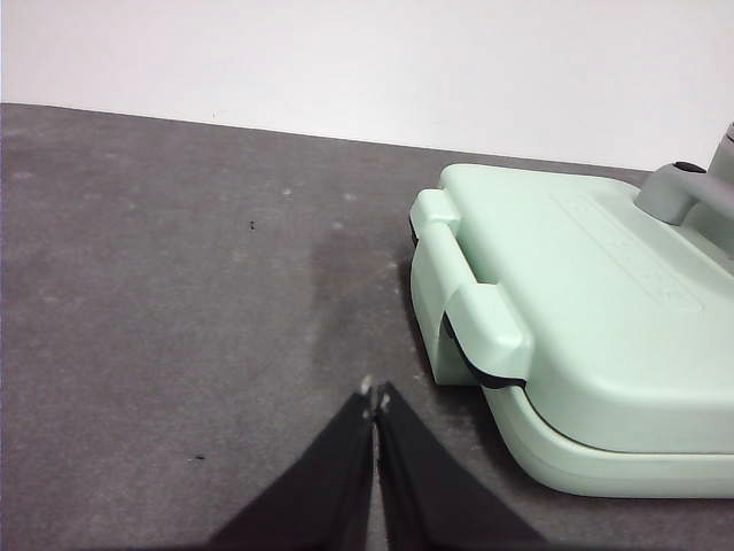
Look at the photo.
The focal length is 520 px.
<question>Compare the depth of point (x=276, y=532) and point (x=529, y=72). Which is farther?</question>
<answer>point (x=529, y=72)</answer>
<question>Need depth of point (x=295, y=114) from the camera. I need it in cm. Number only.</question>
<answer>67.4</answer>
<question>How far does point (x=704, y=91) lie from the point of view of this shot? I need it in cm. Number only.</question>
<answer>72.1</answer>
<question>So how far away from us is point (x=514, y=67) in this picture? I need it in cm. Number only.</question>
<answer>67.6</answer>
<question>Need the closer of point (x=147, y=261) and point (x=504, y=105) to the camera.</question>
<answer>point (x=147, y=261)</answer>
